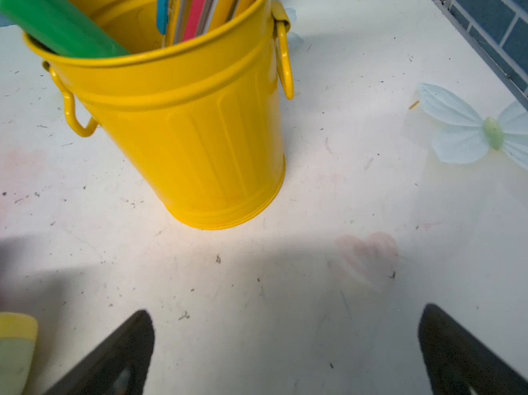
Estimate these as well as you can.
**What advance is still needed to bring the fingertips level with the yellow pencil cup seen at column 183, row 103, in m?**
0.035 m

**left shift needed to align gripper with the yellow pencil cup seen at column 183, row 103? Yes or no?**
Yes

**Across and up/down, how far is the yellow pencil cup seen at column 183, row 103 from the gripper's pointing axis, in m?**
0.036 m left / 0.062 m up

